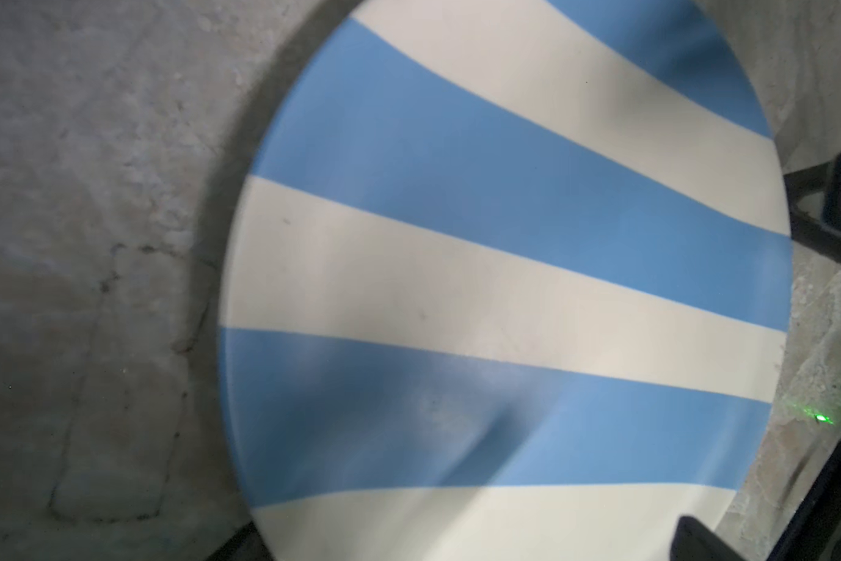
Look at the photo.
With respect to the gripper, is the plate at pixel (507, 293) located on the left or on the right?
The answer is right.

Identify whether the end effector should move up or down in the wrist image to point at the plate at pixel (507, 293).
The gripper should go up.

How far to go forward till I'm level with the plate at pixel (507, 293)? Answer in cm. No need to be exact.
Around 4 cm forward.

